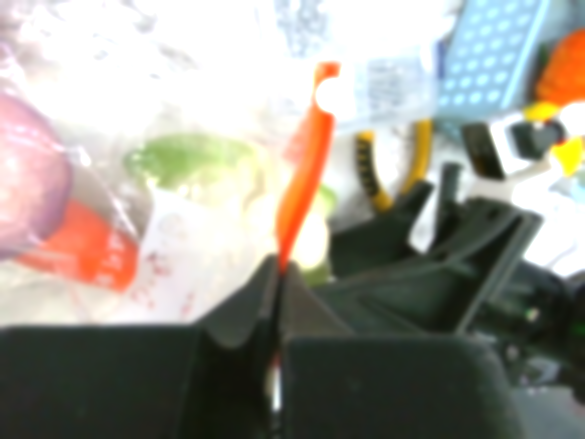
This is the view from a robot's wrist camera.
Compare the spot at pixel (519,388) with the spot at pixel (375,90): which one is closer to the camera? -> the spot at pixel (375,90)
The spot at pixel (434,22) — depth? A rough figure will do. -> around 10 in
